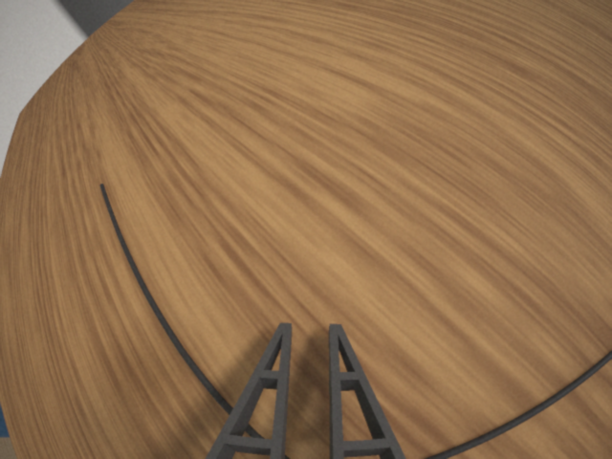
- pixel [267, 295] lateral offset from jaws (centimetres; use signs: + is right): -1.9
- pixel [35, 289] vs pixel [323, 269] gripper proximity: pixel [323, 269]
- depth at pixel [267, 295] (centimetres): 12.1
